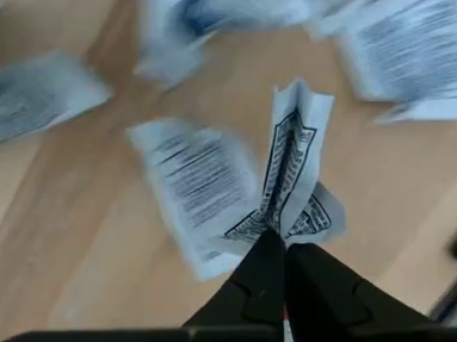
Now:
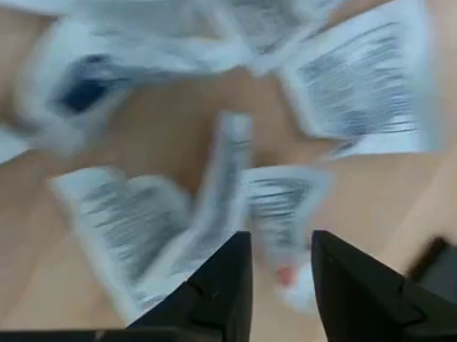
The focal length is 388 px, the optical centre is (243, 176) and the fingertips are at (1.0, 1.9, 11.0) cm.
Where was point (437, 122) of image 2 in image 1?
out of view
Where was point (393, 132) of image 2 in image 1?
[447, 98]
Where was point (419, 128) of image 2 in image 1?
out of view
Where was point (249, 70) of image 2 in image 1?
[310, 33]
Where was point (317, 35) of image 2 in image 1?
out of view
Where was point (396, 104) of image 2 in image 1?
[452, 70]
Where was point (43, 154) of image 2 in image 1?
[124, 101]
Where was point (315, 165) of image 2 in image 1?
[369, 128]
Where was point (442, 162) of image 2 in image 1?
out of view
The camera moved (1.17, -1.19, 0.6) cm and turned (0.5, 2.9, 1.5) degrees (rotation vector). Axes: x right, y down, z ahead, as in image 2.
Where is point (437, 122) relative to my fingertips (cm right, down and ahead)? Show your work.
In image 1: out of view, so can't triangulate
Depth by eye ~ 12.3 cm
Right of the camera = (x - centre x) * depth / focal length = (437 - 243) * 12.3 / 388 = 6.2 cm
Down from the camera = (y - centre y) * depth / focal length = (122 - 176) * 12.3 / 388 = -1.7 cm
From the fingertips = (right, down, depth) - fingertips = (6.2, -1.7, 12.3) - (1.0, 1.9, 11.0) = (5.2, -3.6, 1.3) cm
Between the fingers? no
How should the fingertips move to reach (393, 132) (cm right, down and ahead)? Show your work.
In image 1: (447, 98)
Lens distortion: small
With the camera's turn undone = (447, 98) rotated by (-0.5, -2.9, -1.5) degrees = (420, 98)
Parallax in y = 98 - 132 = -34 px
Pixels from centre = 98 - 176 = -78 px
Depth = (focal length * move down - pixels from centre * move ahead) / parallax = (388 * (-1.19) - (-78) * 0.6) / (-34) = (-461.72 - (-46.8)) / (-34) = -414.92 / (-34) = 12.2 cm
Right of the camera = (x - centre x) * depth / focal length = (393 - 243) * 12.2 / 388 = 4.7 cm
Down from the camera = (y - centre y) * depth / focal length = (132 - 176) * 12.2 / 388 = -1.4 cm
From the fingertips = (right, down, depth) - fingertips = (4.7, -1.4, 12.2) - (1.0, 1.9, 11.0) = (3.7, -3.3, 1.2) cm
Between the fingers? no
